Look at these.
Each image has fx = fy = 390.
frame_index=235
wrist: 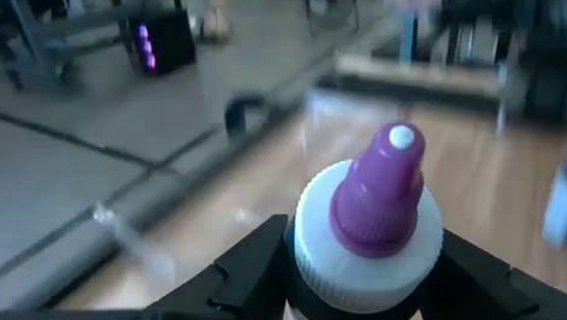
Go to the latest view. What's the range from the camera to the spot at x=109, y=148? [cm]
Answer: 250.8 centimetres
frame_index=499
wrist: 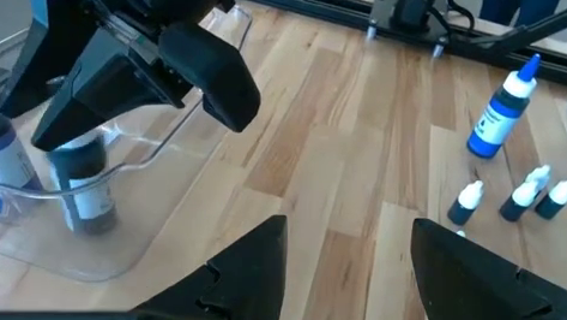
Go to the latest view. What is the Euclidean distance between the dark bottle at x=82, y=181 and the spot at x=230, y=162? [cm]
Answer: 13.6 centimetres
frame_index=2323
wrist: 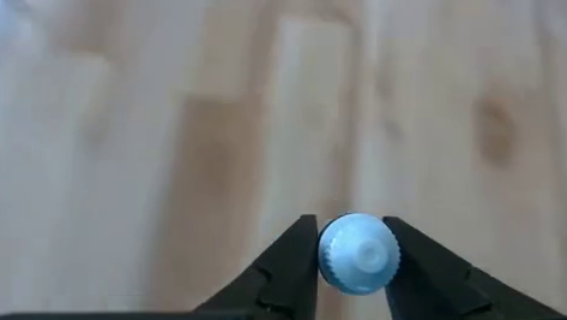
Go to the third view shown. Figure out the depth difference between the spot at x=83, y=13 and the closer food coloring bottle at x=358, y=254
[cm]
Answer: 14.3 centimetres
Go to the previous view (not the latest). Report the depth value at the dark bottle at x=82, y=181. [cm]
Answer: 27.1 centimetres
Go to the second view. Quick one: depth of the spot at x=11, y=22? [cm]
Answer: 219.6 centimetres
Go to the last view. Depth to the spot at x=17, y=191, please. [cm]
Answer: 18.8 centimetres
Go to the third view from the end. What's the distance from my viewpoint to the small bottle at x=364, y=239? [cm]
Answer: 6.9 centimetres
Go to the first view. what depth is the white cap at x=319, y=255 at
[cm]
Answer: 7.4 centimetres
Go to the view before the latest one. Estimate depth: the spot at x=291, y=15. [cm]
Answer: 62.9 centimetres
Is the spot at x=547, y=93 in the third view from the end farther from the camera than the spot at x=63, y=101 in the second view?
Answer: yes
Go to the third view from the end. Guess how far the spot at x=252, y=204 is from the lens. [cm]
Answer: 46.3 centimetres
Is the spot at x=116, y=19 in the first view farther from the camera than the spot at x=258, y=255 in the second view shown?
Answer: yes
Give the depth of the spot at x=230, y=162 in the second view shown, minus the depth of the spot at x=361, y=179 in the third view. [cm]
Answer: 20.4 centimetres
